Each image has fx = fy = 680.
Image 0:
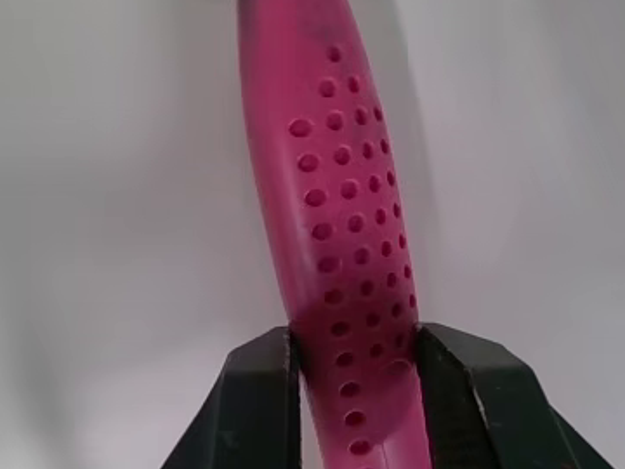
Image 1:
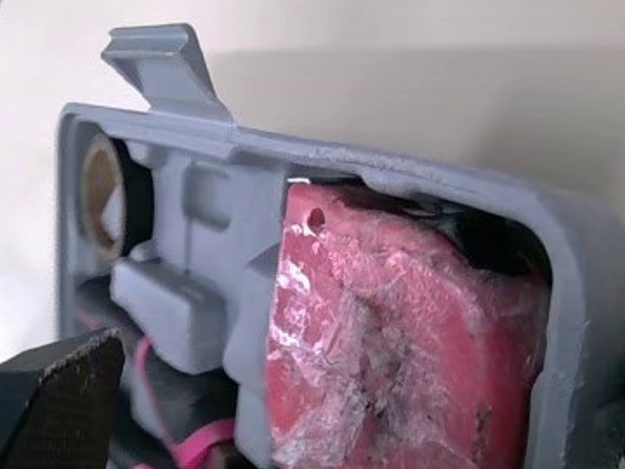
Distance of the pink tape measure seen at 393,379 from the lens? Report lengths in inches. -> Its depth is about 3.7 inches.
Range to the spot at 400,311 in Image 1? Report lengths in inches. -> Close to 3.7 inches.
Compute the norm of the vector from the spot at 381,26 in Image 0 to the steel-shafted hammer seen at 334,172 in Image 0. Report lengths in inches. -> Roughly 1.0 inches.
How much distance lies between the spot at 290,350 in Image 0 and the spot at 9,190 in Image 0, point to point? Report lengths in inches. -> 1.9 inches or so.
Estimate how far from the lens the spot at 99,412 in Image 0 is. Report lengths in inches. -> Roughly 4.0 inches from the viewpoint.
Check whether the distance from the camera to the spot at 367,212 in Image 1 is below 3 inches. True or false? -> False.
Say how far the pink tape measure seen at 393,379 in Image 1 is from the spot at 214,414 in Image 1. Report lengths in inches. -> They're about 3.4 inches apart.
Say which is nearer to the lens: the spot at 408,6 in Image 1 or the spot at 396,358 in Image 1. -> The spot at 396,358 in Image 1 is in front.
